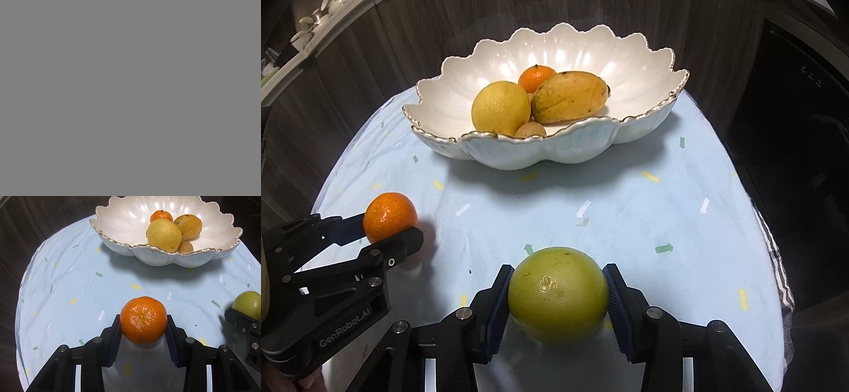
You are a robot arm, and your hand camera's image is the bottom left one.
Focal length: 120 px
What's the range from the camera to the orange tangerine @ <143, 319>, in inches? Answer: 3.7 in.
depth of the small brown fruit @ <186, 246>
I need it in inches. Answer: 6.7 in.
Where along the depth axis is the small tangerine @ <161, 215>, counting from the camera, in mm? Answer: 204 mm.
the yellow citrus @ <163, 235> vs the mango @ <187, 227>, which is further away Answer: The mango.
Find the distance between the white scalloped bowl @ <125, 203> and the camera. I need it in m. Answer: 0.242 m.
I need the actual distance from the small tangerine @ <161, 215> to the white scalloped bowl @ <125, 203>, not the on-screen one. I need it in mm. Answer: 110 mm.
